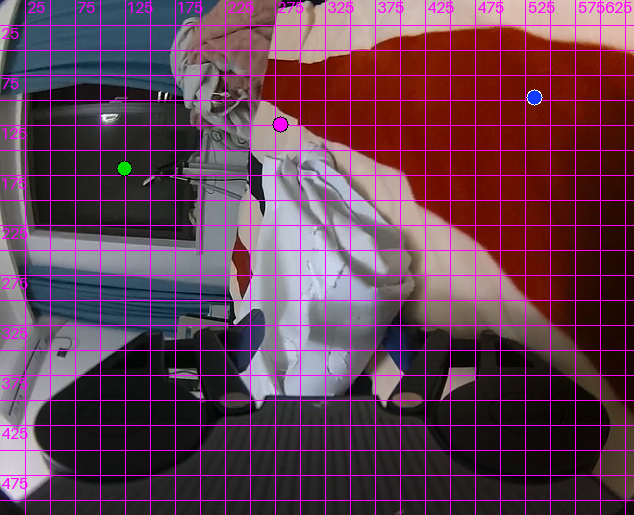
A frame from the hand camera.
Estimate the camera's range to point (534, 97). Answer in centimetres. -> 6.9
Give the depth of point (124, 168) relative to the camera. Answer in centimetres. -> 157.7
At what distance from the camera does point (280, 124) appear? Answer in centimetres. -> 42.0
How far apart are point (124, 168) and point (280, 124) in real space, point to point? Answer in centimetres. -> 172.7
